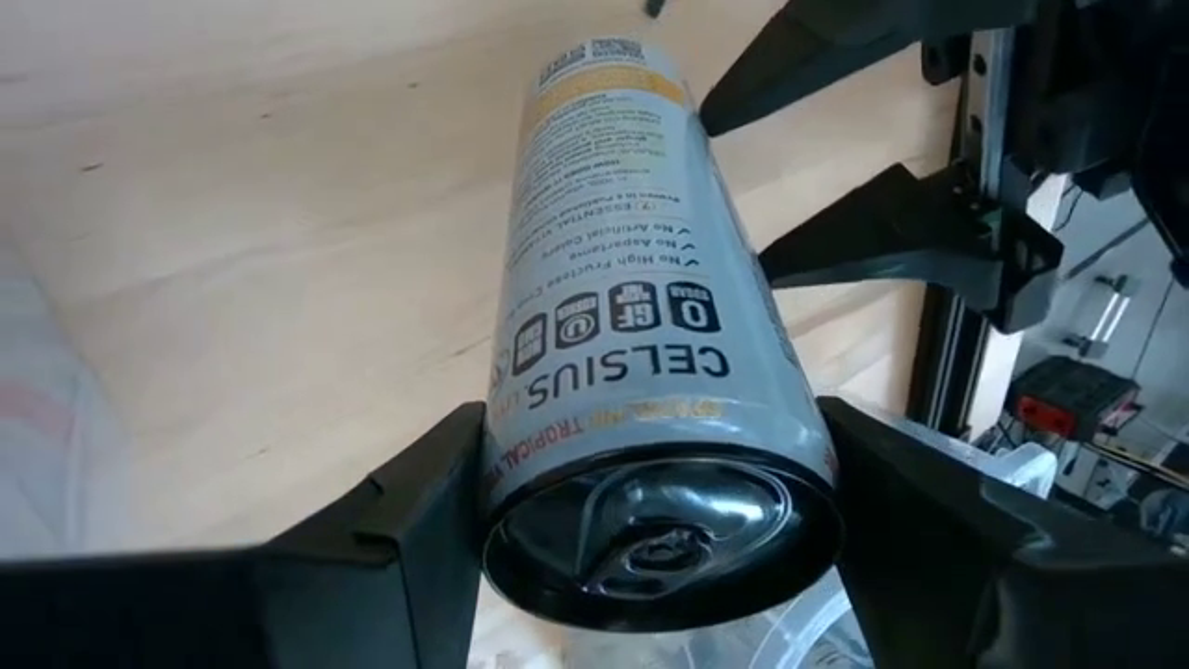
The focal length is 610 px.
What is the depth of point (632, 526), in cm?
8.7
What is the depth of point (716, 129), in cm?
15.8
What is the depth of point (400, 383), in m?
0.241
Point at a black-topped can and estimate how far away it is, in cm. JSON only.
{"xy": [662, 517], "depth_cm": 8.6}
